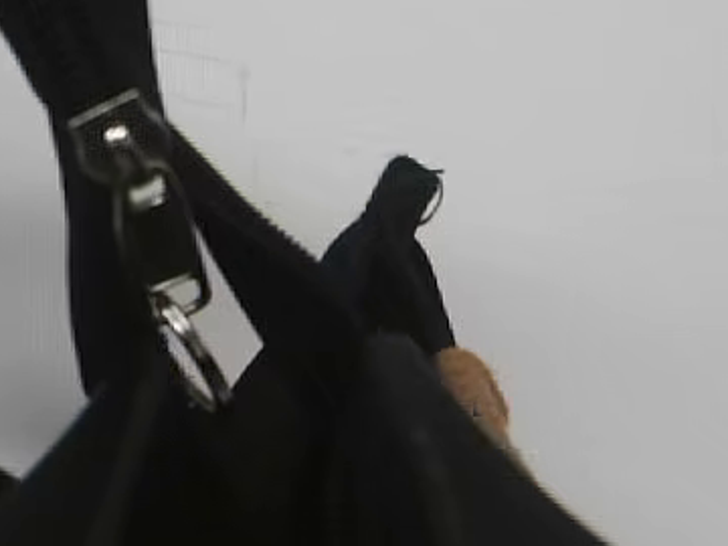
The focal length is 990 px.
Q1. Estimate the distance between the camera and the surface at (411,47). In millimeters, please. Digits only.
A1. 449

Q2. what is distance of the surface at (148,354) to the camera
In millimeters, please. Digits only.
A2. 112

Q3. For this image, determine the depth of the surface at (429,17). In millimeters, please. Digits only.
A3. 463

Q4. Which sits closer to the camera, the surface at (676,290) or the surface at (83,538), in this frame?
A4. surface at (83,538)

Q5. Report the depth value at the surface at (702,508). In millimeters, please. Digits only.
A5. 359

